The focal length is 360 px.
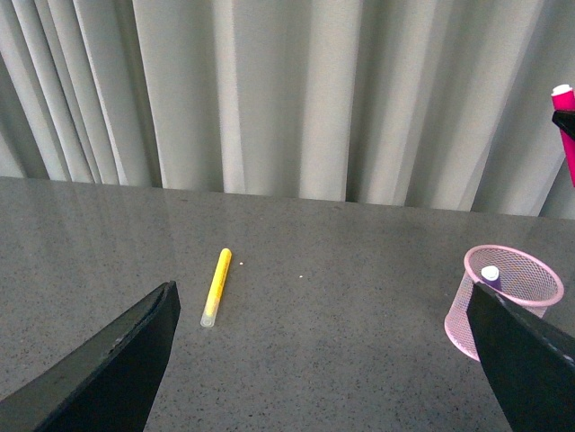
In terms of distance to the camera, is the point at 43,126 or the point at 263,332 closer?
the point at 263,332

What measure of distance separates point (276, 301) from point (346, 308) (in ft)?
0.287

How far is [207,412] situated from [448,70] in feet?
1.975

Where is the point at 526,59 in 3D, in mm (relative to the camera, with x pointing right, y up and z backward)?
(371, 250, -551)

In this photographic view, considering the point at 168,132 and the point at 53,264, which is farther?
the point at 168,132

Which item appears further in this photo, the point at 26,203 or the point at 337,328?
the point at 26,203

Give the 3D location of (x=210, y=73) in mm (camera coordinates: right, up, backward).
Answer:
(-129, 248, -600)

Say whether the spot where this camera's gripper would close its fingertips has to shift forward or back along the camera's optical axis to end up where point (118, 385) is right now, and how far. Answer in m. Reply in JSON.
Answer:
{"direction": "back", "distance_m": 0.031}

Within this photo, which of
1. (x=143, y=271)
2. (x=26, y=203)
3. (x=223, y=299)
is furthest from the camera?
(x=26, y=203)

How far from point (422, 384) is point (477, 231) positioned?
1.140 ft

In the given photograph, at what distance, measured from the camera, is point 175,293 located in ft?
0.327

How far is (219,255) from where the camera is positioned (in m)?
0.524

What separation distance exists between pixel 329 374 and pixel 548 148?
53.4 cm

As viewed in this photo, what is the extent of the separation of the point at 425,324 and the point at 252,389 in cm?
21.7

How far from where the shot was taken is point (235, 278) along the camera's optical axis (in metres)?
0.481

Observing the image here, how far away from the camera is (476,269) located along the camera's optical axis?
15.28 inches

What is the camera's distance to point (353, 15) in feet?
1.640

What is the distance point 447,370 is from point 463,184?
37.9cm

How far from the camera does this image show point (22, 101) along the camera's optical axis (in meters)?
0.616

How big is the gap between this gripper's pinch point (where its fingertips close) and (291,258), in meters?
0.423

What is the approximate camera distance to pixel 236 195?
684mm

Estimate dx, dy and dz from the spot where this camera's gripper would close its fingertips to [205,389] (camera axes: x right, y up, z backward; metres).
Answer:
(-0.088, -0.140, -0.241)

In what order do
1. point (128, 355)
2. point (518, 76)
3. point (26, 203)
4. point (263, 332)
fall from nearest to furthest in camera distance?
1. point (128, 355)
2. point (263, 332)
3. point (518, 76)
4. point (26, 203)

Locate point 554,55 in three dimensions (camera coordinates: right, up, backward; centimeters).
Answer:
(41.2, 25.5, -54.8)

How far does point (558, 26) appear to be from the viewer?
533mm

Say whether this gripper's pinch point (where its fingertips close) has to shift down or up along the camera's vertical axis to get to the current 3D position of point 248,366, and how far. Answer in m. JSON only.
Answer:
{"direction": "down", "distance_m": 0.127}

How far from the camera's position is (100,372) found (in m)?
0.065
